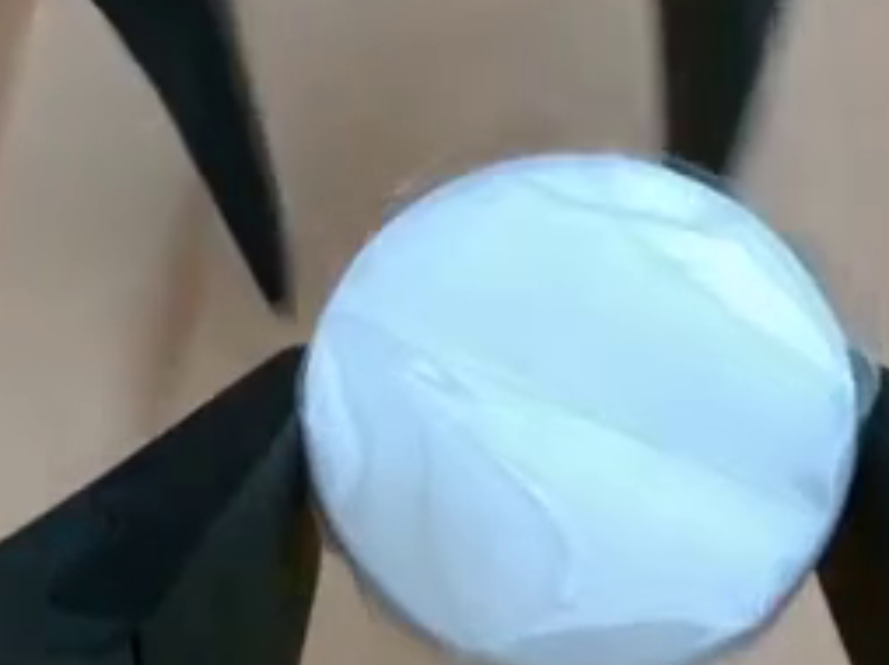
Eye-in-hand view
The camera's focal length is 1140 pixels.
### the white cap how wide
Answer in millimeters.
About 41 mm, judging by the image.

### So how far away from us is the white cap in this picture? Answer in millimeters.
Close to 85 mm.

